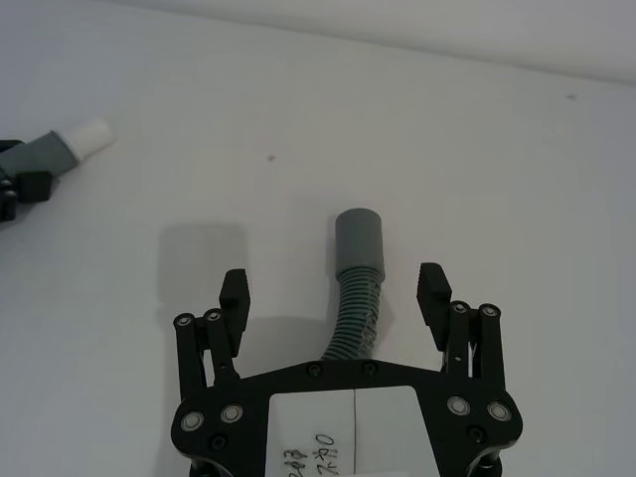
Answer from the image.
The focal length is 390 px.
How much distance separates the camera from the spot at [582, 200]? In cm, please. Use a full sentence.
The camera sees the spot at [582, 200] at a depth of 29.0 centimeters.
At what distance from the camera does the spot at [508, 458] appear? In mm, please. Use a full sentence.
The spot at [508, 458] appears at a camera distance of 191 millimeters.
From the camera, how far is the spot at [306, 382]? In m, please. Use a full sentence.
Along the camera's viewing axis, the spot at [306, 382] is 0.114 meters out.
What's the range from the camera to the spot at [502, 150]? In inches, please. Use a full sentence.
The estimated depth of the spot at [502, 150] from the camera is 12.4 inches.
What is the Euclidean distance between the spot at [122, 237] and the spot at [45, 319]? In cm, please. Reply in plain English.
Straight-line distance, the spot at [122, 237] to the spot at [45, 319]: 6.3 centimeters.
